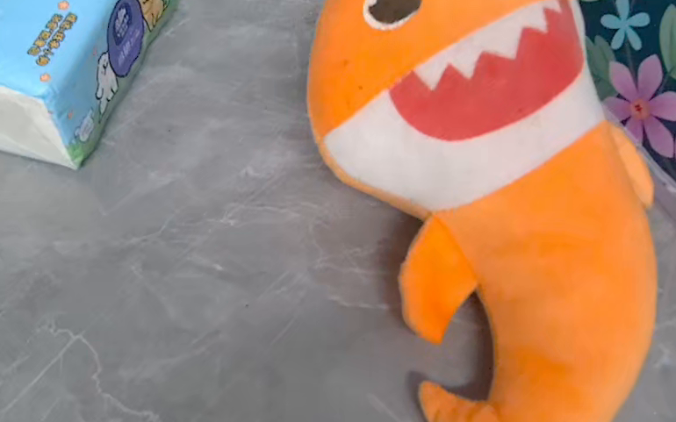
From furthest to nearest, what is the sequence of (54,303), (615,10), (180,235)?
(615,10), (180,235), (54,303)

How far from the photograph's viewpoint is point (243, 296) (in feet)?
0.86

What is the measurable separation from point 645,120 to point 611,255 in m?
0.21

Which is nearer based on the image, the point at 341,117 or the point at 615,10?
the point at 341,117

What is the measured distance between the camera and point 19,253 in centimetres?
26.2

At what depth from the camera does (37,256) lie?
0.862ft

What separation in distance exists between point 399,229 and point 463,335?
5.5 centimetres

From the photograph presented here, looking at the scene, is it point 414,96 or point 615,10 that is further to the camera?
point 615,10

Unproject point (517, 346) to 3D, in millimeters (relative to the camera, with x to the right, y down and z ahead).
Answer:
(65, 47, 231)

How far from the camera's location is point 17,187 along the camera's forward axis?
28.1 cm

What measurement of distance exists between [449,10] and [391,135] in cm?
4.8

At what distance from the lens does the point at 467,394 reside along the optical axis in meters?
0.25

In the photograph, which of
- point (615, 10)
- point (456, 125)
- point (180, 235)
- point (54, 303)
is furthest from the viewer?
point (615, 10)

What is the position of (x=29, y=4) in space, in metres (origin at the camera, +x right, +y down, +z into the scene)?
(-0.147, -0.093, 0.263)

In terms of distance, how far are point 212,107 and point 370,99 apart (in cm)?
12.1

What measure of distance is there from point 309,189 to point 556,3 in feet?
0.43

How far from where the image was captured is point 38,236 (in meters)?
0.27

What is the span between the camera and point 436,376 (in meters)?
0.25

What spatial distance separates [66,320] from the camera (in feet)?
0.81

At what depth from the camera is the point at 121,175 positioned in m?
0.29

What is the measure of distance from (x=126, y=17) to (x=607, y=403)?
26.9 cm

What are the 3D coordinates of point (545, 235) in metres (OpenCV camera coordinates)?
(0.072, 0.008, 0.223)
